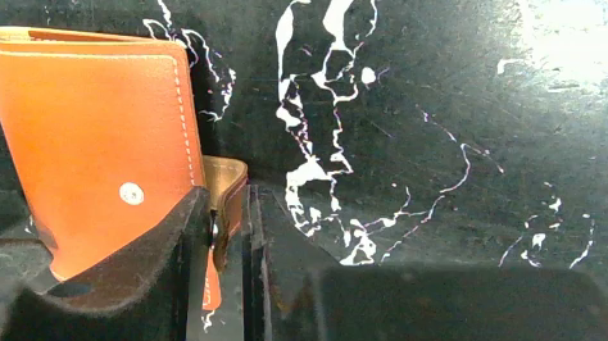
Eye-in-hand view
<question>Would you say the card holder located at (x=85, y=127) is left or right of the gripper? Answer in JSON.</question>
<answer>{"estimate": "left"}</answer>
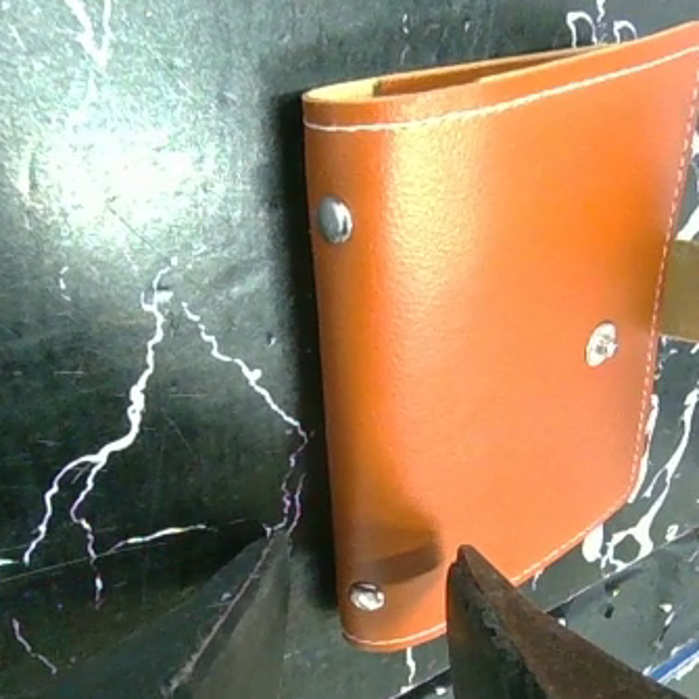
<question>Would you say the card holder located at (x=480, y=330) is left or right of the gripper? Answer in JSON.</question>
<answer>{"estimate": "right"}</answer>
